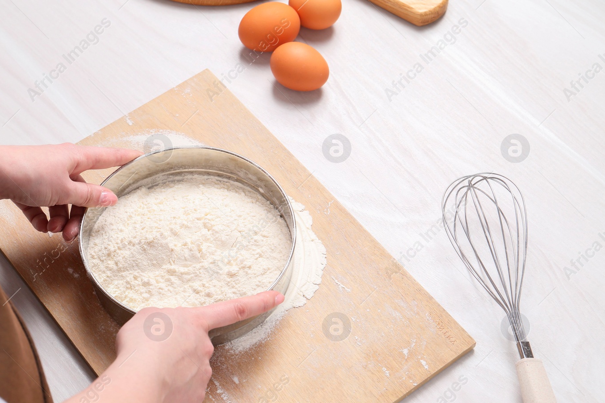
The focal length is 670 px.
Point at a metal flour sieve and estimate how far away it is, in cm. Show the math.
Position in the image: (190, 165)
Edges: (81, 221), (291, 210)
Size in pixels = √((291 − 81)² + (221 − 210)²) = 210 px
True size ≈ 18.1 cm
Distance from the camera = focal length × true size / size in pixels = 670 × 18.1 / 210 = 57.7 cm
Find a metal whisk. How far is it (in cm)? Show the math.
Position in the image: (493, 233)
Edges: (473, 175), (527, 356)
Size in pixels = √((527 − 473)² + (356 − 175)²) = 189 px
True size ≈ 17.7 cm
Distance from the camera = focal length × true size / size in pixels = 670 × 17.7 / 189 = 62.7 cm
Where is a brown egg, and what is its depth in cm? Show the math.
Position in the image: (299, 66)
Edges: (271, 56), (327, 77)
Size in pixels = √((327 − 271)² + (77 − 56)²) = 60 px
True size ≈ 5.9 cm
Distance from the camera = focal length × true size / size in pixels = 670 × 5.9 / 60 = 65.9 cm
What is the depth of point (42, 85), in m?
0.704
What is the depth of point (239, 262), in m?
0.541
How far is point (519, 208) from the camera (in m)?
0.642
